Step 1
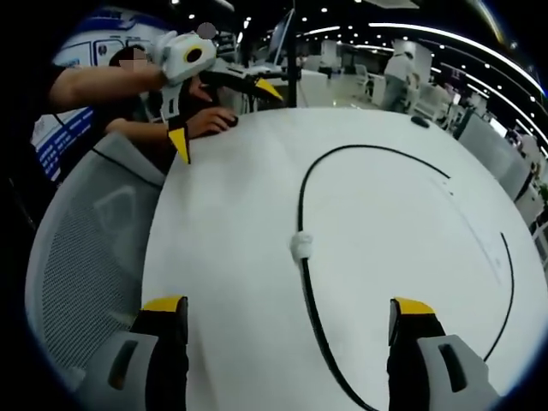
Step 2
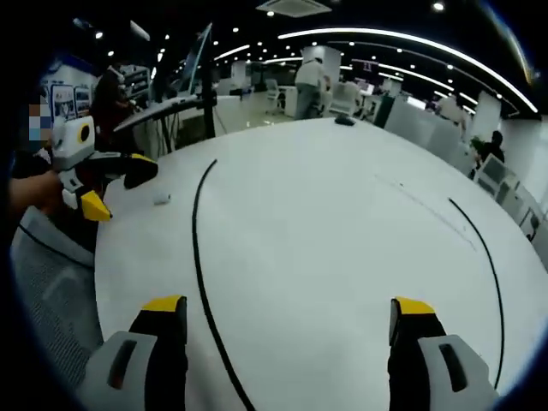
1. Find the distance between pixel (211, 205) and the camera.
~11.4 inches
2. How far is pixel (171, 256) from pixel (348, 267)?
~9.2 inches
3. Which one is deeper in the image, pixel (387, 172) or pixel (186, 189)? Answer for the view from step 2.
Pixel (387, 172)
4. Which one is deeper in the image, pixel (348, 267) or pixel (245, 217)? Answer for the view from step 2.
Pixel (245, 217)
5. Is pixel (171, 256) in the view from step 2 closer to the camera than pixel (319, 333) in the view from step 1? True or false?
False
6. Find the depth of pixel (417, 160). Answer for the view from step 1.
~14.3 inches
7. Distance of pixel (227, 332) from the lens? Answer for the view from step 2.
~5.8 inches
